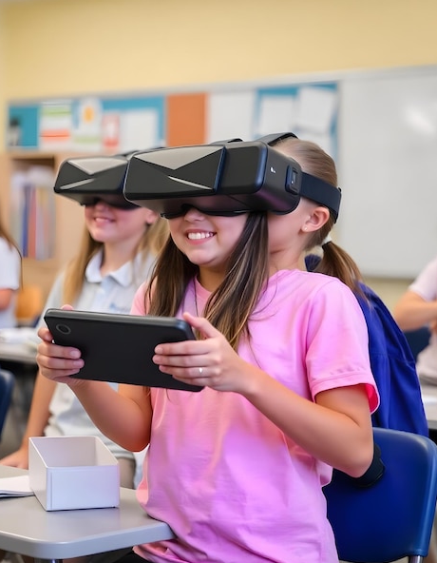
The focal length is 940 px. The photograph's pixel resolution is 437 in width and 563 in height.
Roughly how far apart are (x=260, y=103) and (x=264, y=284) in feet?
13.5

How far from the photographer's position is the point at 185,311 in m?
1.51

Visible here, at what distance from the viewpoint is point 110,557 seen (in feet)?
5.50

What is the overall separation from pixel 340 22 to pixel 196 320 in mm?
4292

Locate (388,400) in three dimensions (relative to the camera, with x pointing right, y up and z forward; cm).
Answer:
(32, -23, 178)

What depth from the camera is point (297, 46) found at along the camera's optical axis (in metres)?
5.29

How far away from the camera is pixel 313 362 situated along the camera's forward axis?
1.33m

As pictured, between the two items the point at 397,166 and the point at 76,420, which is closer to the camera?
the point at 76,420

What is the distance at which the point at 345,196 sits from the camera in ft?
17.1

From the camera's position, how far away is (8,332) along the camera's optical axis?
3.72 metres

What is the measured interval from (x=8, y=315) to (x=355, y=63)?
2320 millimetres

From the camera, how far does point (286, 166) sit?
1336 millimetres

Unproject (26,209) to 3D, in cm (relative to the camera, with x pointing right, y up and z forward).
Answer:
(-116, 43, 565)

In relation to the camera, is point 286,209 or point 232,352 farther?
point 286,209

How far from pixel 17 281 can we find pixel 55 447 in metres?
2.85

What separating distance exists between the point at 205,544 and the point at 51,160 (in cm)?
460

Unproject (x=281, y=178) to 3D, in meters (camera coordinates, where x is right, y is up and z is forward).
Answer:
(0.09, 0.15, 1.32)

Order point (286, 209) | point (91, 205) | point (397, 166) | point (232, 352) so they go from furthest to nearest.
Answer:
point (397, 166)
point (91, 205)
point (286, 209)
point (232, 352)

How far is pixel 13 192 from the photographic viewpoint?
571cm

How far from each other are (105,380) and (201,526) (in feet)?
0.84

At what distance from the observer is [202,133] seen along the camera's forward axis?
18.4ft

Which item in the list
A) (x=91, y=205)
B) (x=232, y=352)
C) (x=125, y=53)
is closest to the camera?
(x=232, y=352)

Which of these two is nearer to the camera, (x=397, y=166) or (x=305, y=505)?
(x=305, y=505)
